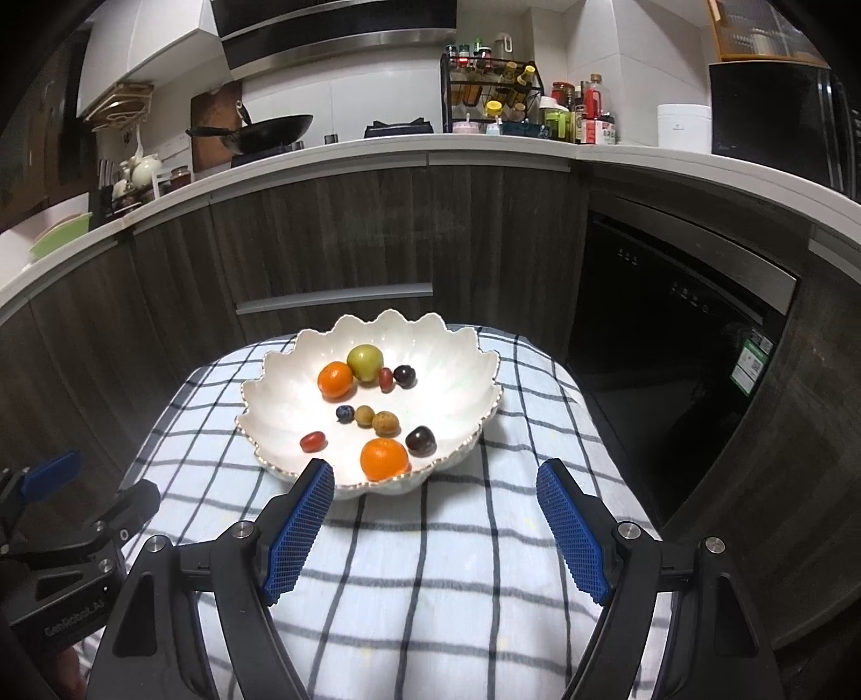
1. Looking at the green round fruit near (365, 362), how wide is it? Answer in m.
0.04
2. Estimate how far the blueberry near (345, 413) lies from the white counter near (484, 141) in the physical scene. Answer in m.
0.65
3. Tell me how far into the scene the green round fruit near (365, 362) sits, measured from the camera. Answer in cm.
40
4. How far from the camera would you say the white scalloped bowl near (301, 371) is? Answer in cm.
40
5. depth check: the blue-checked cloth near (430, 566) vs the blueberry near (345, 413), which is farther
blueberry
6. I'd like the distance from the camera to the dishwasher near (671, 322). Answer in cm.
46
